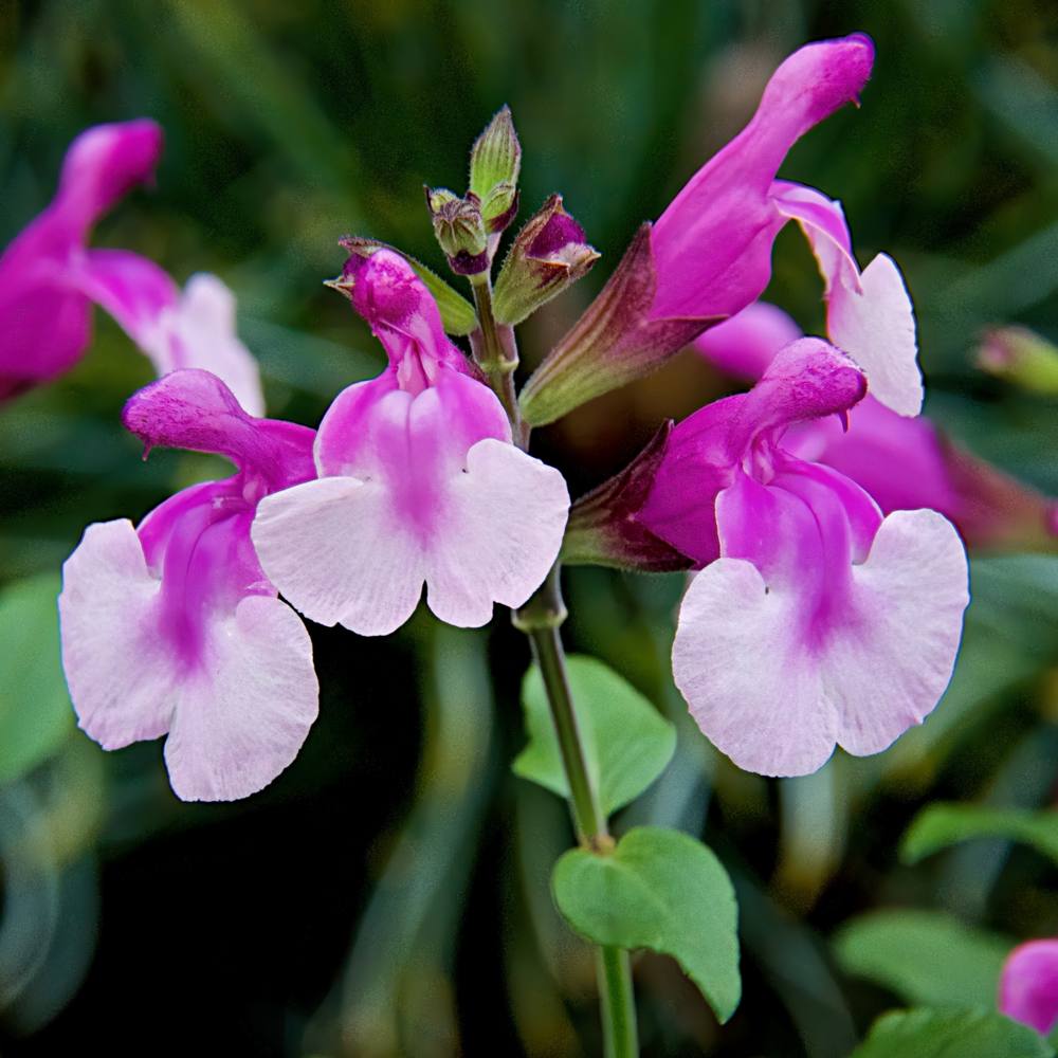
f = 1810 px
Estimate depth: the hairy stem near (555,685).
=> The hairy stem near (555,685) sits 15.2 cm from the camera.
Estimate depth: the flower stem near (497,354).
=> The flower stem near (497,354) sits 14.4 cm from the camera.
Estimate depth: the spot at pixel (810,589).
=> The spot at pixel (810,589) sits 13.1 cm from the camera.
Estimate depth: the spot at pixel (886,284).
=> The spot at pixel (886,284) sits 14.8 cm from the camera.
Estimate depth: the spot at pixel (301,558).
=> The spot at pixel (301,558) sits 12.4 cm from the camera.
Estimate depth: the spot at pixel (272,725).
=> The spot at pixel (272,725) sits 12.9 cm from the camera.
